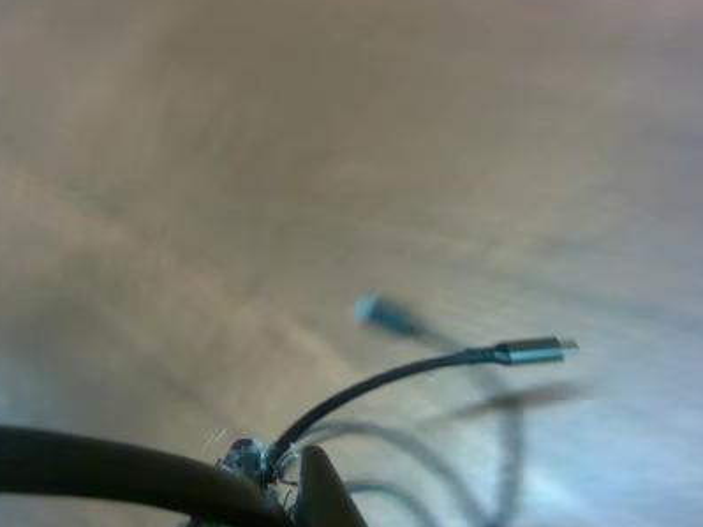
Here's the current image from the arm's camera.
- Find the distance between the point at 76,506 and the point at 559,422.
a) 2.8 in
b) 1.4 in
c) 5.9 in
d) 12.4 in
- d
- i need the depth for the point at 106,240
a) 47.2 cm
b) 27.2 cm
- a
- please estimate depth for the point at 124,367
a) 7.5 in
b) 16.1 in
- b
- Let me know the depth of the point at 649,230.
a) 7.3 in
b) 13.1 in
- b
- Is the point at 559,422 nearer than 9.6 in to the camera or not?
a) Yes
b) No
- b
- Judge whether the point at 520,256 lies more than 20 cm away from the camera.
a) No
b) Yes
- b
